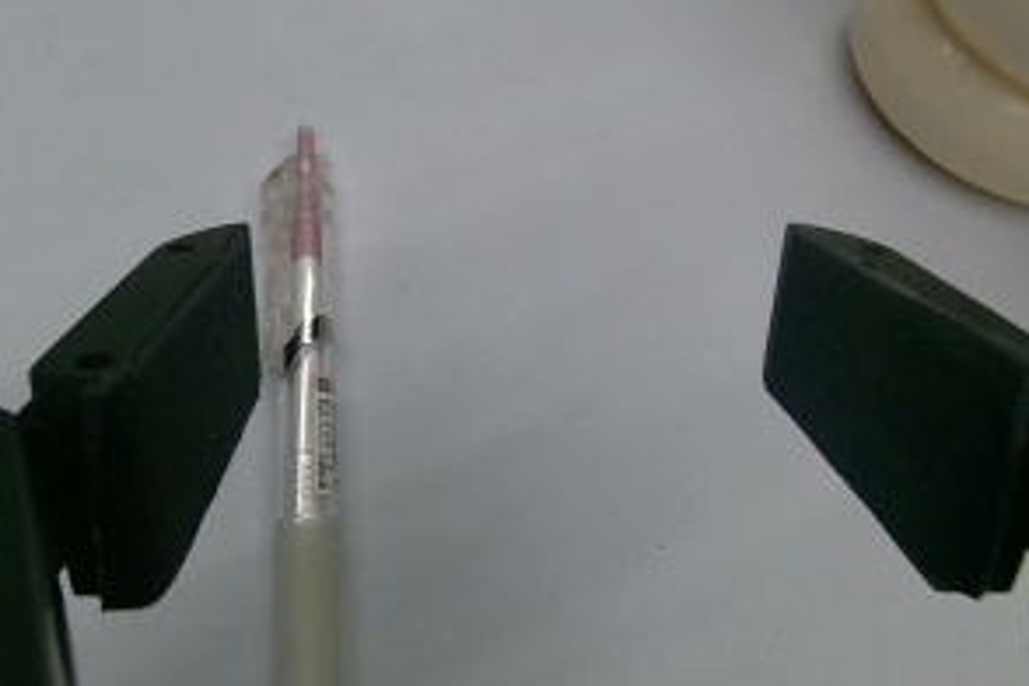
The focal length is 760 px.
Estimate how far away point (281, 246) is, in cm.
17.1
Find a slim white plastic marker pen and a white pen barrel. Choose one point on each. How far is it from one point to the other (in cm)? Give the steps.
Slim white plastic marker pen: pixel (299, 194), depth ≈ 17.8 cm
White pen barrel: pixel (309, 537), depth ≈ 14.1 cm
Difference across the image ≈ 6.8 cm
Depth difference = 17.8 - 14.1 = 3.7 cm
Total distance = sqrt(difference across the image^2 + depth difference^2) = sqrt(6.8^2 + 3.7^2) = 7.7 cm
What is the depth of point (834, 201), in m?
0.204
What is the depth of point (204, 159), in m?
0.189
